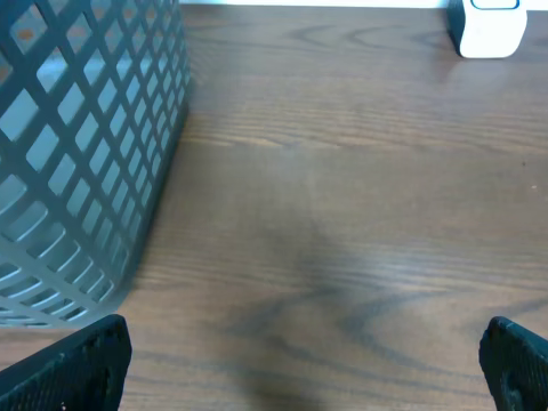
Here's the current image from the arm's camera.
Question: closest to cam between the spot at pixel column 196, row 333 and the spot at pixel column 525, row 71?
Answer: spot at pixel column 196, row 333

Question: quick check: the spot at pixel column 206, row 199 or the spot at pixel column 209, row 98 closer to cam?
Answer: spot at pixel column 206, row 199

Question: Guess how far the spot at pixel column 196, row 225 is from the lens. (Unit: cm)
Answer: 39.4

Question: What depth does the camera see the spot at pixel column 293, row 313 at? (Unit: cm)
Answer: 33.4

